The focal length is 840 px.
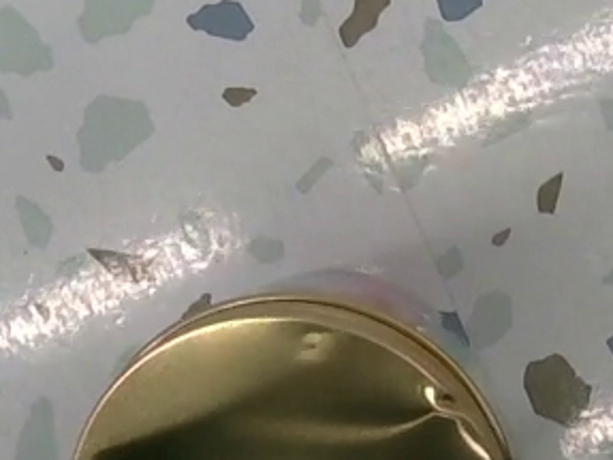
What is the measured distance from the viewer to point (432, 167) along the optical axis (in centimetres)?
20.3

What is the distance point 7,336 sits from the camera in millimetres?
223

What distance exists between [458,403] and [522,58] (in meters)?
0.095

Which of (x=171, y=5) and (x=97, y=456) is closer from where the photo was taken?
(x=97, y=456)

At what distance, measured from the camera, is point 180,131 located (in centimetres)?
21.3

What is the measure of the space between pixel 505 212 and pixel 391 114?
36 millimetres

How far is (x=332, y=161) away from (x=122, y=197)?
0.054 metres

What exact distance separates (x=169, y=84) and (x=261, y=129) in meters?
0.025

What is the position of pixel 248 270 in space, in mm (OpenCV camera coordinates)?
(-14, 11, 211)

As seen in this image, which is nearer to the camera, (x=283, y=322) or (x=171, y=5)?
(x=283, y=322)

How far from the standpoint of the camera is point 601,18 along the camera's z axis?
0.641 feet

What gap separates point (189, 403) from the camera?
0.143 meters

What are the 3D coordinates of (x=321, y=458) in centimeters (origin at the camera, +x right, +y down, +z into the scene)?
(0.3, 3.9, 13.9)

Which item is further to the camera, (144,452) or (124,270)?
(124,270)

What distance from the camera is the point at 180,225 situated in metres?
0.214

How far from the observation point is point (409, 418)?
13.7 centimetres

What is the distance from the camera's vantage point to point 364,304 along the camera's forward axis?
0.497 feet

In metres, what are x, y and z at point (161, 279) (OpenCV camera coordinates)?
(-0.037, 0.013, 0.215)

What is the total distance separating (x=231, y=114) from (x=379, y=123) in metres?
0.036

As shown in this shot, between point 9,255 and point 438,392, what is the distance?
0.132 metres

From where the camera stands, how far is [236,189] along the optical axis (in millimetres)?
211
